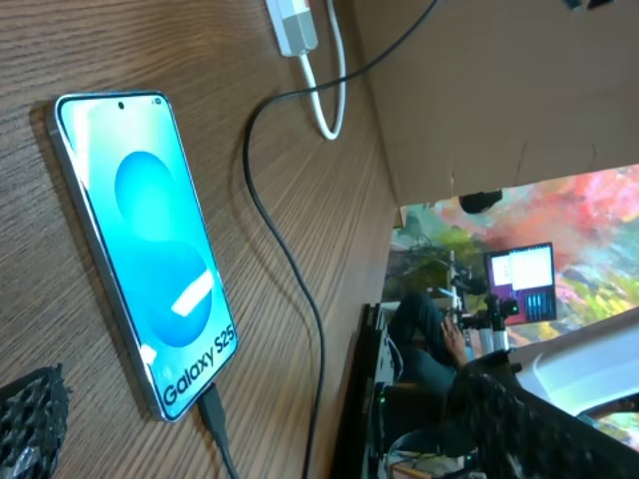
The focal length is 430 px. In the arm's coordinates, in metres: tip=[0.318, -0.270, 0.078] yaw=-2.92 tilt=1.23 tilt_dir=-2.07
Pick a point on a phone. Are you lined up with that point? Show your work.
Phone: at (113, 128)
Spot straight below the gripper: (11, 388)
Gap right in the picture ≈ 0.016 m
Gap up in the picture ≈ 0.104 m
Picture right, in the arm's axes = (cos(yaw), sin(yaw)) = (cos(-2.92), sin(-2.92)) = (-0.976, -0.220)
Picture up, in the arm's axes = (-sin(yaw), cos(yaw)) = (0.220, -0.976)
Move = gap right × picture right + gap up × picture up = 0.016 × (-0.976, -0.220) + 0.104 × (0.220, -0.976) = (0.007, -0.105) m
New position = tip + move = (0.318, -0.270) + (0.007, -0.105) = (0.325, -0.375) m
Distance to move = √(0.007² + (-0.105)²) = 0.105 m
Lined up (within 0.02 m)? 0.105 ≥ 0.02, so no
